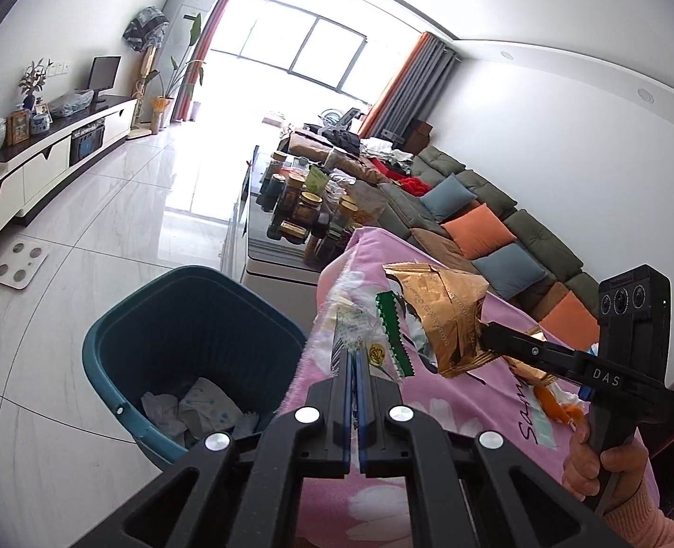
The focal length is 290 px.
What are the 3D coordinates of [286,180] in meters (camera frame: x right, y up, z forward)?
(-0.196, 0.358, 1.062)

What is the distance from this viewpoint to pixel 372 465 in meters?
0.064

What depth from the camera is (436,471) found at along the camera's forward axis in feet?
0.173

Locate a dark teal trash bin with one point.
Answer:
(197,318)

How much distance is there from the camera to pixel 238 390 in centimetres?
34.1

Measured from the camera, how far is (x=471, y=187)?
210.8 cm

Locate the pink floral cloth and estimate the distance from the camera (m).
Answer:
(442, 403), 0.225 m

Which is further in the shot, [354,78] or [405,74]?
[354,78]

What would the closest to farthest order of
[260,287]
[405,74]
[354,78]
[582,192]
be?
[260,287] < [582,192] < [405,74] < [354,78]

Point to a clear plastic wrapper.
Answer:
(355, 330)

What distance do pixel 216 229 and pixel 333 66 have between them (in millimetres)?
3815

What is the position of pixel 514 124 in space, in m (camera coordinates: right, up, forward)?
(1.584, 1.379, 2.003)

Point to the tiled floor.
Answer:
[89, 238]

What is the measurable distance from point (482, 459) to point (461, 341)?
13.4 cm

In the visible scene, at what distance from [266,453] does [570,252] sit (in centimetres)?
197.8

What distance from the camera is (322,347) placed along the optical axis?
0.218 metres

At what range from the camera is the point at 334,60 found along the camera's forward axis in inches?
144.24

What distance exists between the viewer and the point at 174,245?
4.056 ft

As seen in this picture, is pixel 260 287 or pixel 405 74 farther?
pixel 405 74

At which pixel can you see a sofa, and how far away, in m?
[512, 224], 1.739 m

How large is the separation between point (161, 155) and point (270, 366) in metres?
2.320

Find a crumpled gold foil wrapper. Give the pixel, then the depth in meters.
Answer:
[447, 318], 0.178 meters

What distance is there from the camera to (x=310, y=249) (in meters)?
1.018
